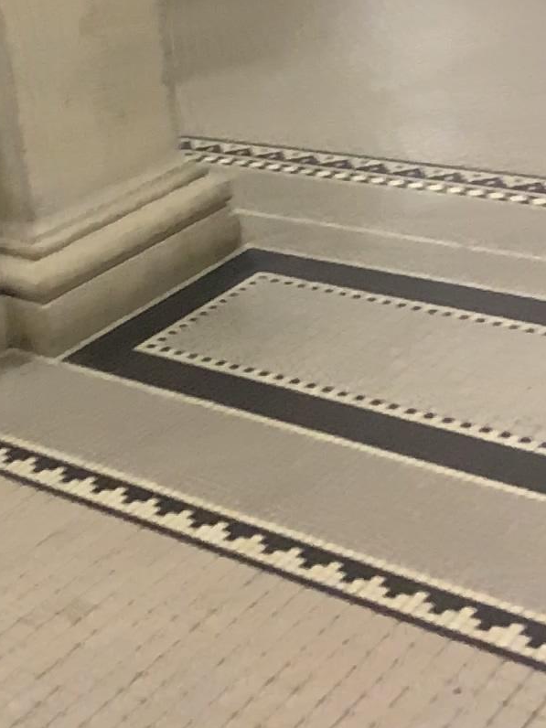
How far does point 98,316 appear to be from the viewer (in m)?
3.43

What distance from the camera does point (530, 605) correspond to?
2.33 metres

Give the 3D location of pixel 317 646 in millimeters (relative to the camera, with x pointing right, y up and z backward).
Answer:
(65, -420, -2288)

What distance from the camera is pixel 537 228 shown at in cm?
372

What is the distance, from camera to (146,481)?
278 cm

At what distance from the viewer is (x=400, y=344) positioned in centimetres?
318

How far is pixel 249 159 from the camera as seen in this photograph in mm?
4402

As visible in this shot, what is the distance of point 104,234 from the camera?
11.2 ft

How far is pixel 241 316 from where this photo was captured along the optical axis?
340 cm

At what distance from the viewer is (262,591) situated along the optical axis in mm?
2431

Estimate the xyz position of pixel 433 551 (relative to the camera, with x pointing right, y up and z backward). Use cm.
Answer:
(26, -30, -249)
